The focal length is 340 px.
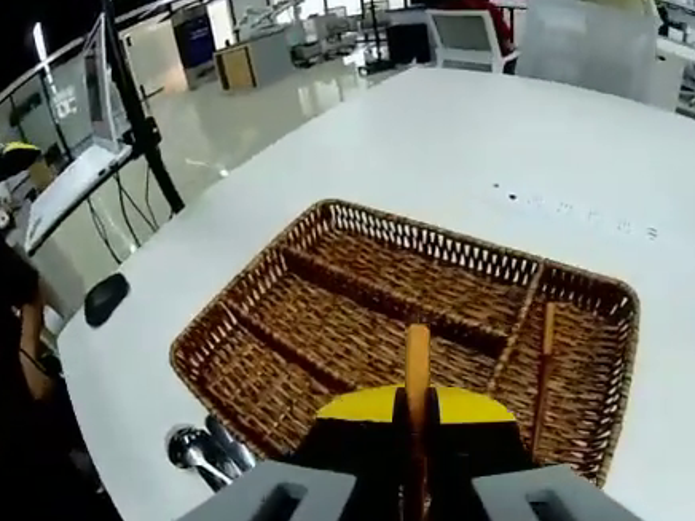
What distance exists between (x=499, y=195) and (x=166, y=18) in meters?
6.841

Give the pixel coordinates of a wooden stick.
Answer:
(416, 367)

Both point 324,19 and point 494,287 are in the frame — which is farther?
point 324,19

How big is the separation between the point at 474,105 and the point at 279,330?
2.005 feet

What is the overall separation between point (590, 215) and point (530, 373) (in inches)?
9.71

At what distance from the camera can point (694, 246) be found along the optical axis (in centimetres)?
25.7

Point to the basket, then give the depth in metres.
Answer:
(281, 327), 0.335 metres

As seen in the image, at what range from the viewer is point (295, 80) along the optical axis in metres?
4.379

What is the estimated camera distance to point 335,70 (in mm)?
4345

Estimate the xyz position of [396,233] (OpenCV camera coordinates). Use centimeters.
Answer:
(5.3, -2.9, 36.1)

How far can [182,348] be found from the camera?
0.293 meters

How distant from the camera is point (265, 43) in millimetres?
4129

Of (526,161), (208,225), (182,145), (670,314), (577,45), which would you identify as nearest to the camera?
(670,314)

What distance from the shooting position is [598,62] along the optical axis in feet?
2.274

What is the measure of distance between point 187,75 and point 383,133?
6.301 meters

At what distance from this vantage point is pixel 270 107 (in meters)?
3.622

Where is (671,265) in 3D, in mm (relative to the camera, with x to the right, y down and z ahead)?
(374, 14, 256)

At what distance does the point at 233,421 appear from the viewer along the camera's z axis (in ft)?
0.872

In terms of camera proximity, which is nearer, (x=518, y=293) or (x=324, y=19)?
(x=518, y=293)
